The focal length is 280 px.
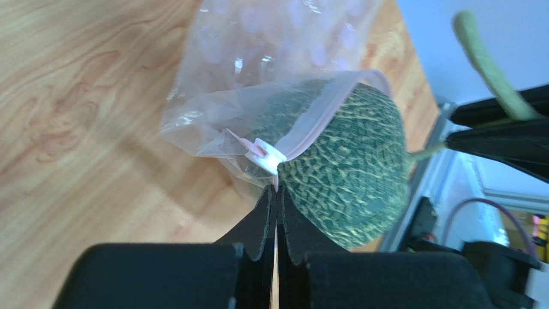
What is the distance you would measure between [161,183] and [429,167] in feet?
1.467

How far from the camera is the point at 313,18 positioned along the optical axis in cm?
29.5

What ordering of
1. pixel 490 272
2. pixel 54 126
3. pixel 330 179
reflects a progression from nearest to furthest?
pixel 330 179
pixel 54 126
pixel 490 272

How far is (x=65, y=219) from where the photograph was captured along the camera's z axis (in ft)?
0.566

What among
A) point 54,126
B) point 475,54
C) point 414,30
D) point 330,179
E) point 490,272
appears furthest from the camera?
point 414,30

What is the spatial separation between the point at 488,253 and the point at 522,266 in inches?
1.30

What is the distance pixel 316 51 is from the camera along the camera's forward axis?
300mm

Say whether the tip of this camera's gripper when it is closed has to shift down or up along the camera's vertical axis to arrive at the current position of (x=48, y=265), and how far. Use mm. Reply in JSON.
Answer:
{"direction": "down", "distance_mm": 47}

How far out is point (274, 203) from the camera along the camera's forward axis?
0.371 feet

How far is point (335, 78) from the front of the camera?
167 mm

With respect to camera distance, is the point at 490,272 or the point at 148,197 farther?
the point at 490,272

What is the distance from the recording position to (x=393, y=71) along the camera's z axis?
0.398 m

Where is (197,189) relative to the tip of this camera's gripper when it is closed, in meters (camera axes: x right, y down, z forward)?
(-0.065, 0.007, 0.077)

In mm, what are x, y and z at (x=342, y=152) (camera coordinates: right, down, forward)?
(33, -3, 143)

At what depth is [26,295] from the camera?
6.43 inches

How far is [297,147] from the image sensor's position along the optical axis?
0.138 metres

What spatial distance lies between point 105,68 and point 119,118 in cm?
3.3

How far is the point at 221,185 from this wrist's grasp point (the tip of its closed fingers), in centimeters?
10.2

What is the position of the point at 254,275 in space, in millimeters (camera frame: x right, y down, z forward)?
(-4, 19, 45)

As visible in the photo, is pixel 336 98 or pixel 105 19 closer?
pixel 336 98

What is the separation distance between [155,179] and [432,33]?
0.471 metres

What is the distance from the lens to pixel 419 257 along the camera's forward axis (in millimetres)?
32

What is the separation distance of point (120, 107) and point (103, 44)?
1.60 inches

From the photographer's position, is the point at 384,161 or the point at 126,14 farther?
the point at 126,14

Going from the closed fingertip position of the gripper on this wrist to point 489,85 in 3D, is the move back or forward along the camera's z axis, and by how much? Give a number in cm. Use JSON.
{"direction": "back", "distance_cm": 3.5}

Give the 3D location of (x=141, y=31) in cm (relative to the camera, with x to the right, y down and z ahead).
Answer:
(-9.6, -8.8, 19.3)

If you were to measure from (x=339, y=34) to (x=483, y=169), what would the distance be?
54.2cm
